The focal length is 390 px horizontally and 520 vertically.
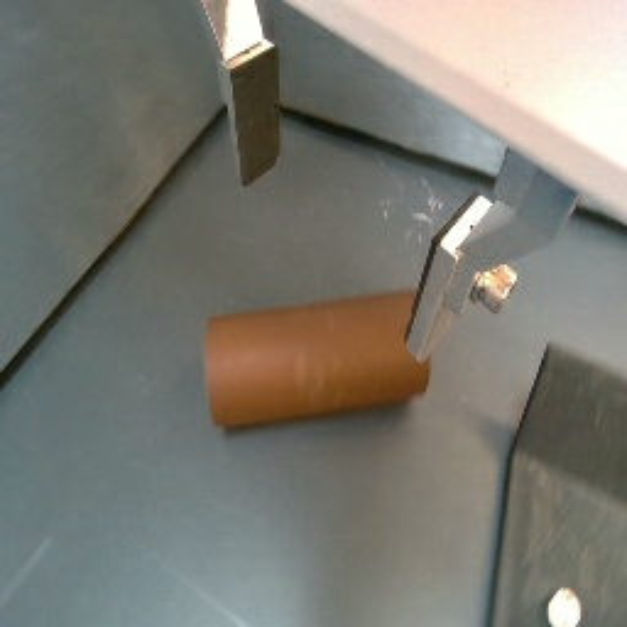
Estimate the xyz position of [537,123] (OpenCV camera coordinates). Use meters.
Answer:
(0.037, -0.023, 0.061)

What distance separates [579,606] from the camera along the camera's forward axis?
14.9cm

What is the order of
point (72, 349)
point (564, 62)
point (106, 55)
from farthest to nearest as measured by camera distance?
point (106, 55) > point (72, 349) > point (564, 62)

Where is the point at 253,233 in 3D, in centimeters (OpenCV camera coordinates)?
(-3.5, -4.1, 25.7)

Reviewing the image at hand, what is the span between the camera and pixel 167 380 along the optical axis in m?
0.207

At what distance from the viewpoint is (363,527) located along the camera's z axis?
0.171 meters

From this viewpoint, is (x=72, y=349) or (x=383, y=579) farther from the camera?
(x=72, y=349)

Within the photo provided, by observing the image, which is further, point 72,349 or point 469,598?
point 72,349

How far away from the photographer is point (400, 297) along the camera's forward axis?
183 mm

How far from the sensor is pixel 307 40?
302 millimetres

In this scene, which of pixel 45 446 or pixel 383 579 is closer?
pixel 383 579

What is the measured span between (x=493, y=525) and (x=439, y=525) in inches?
0.95

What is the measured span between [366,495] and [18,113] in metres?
0.246

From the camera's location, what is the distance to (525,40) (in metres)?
0.063

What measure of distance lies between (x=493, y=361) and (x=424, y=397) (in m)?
0.044

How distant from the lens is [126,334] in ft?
0.727

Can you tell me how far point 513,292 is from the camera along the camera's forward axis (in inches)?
9.06

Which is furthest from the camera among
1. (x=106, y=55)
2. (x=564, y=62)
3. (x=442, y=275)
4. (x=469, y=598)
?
(x=106, y=55)

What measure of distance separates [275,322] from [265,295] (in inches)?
2.33

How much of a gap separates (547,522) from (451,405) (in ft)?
0.180

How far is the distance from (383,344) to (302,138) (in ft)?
0.594

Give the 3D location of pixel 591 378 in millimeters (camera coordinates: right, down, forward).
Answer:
(123, 20, 164)

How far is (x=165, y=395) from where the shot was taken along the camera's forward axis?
203 millimetres
